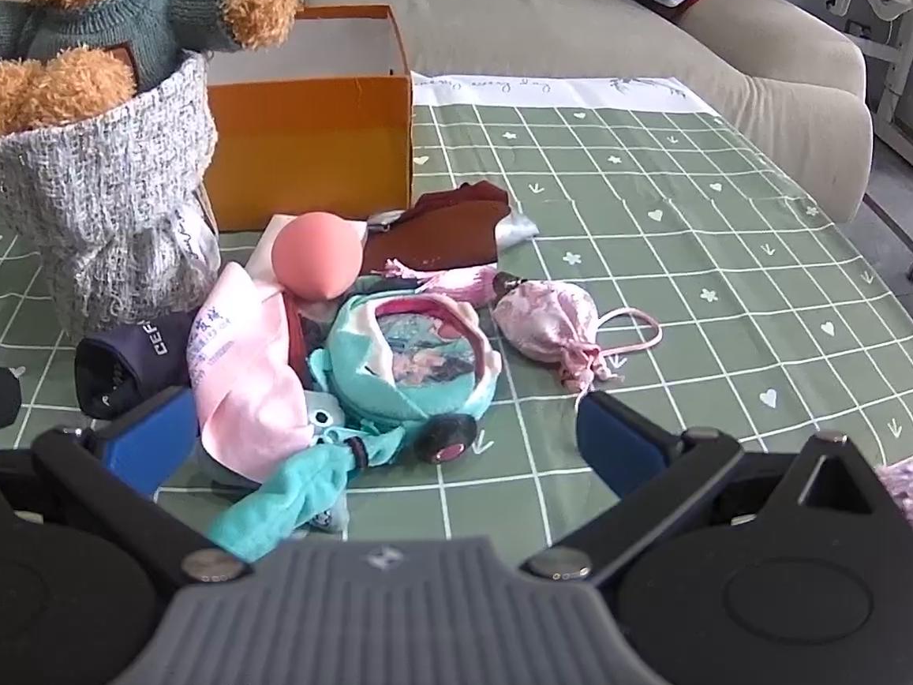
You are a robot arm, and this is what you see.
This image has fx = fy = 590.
Operator: Placing a thin print of this photo face up on a lightbox and looking down, which side would the pink ball seen at [316, 255] appear on: left or right?
Robot: left
Operator: Would the pink ball seen at [316, 255] mostly fit inside a crop of the image's left half?
Robot: yes
Operator: To get the pink cloth seen at [249, 398] out of the picture by the longest sideways route, do I slide it right or left?
Robot: right
